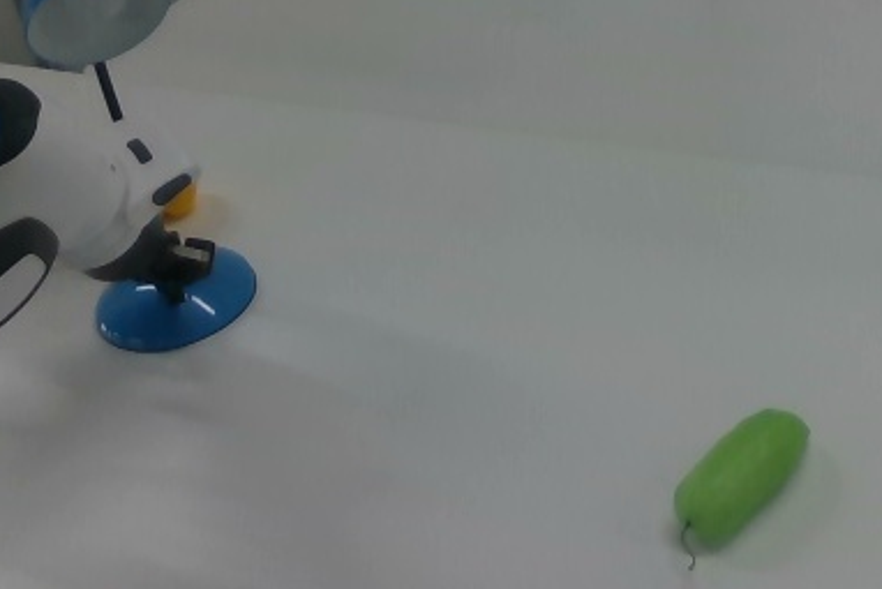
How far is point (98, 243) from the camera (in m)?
0.991
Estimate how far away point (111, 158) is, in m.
0.993
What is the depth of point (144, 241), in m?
1.054
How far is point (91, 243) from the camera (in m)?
0.986
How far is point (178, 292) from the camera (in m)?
1.203
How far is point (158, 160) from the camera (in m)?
1.021
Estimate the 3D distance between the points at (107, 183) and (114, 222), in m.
0.032
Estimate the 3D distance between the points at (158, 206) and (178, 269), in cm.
14.6
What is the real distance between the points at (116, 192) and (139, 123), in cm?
7.2
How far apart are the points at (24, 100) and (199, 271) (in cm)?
26.4
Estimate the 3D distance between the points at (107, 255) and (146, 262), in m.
0.061
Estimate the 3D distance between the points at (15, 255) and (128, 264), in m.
0.155
